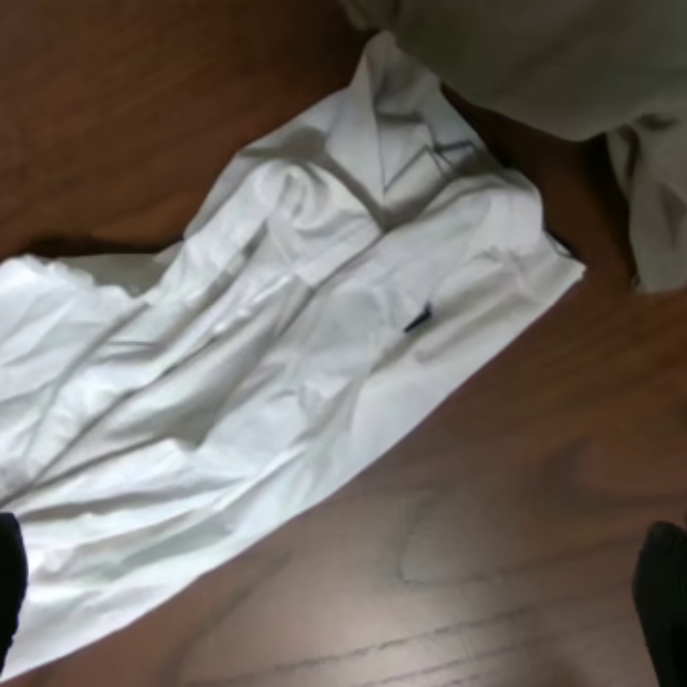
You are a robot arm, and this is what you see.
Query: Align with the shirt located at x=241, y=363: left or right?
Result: left
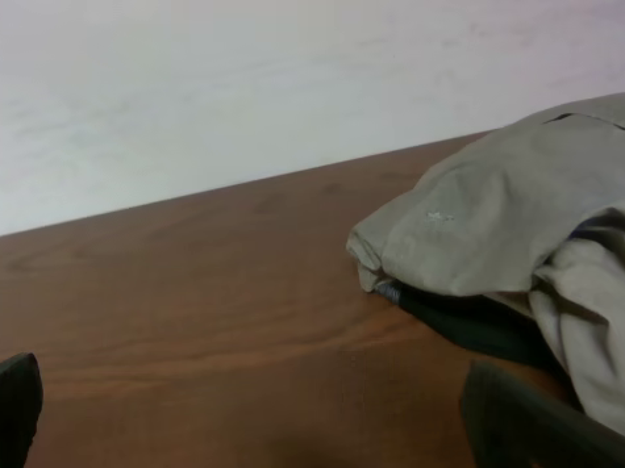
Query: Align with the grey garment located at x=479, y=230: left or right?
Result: right
